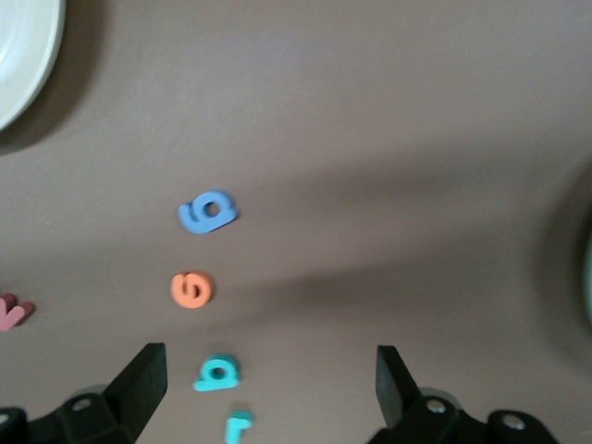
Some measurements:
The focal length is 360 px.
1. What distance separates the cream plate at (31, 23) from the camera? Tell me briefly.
About 0.204 m.
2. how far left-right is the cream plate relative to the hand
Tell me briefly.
Close to 0.141 m left.
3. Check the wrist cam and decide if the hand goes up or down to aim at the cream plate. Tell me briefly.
Move the hand up.
